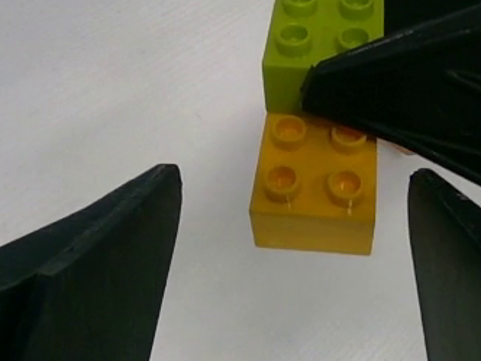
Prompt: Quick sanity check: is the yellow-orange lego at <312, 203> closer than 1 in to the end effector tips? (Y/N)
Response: Y

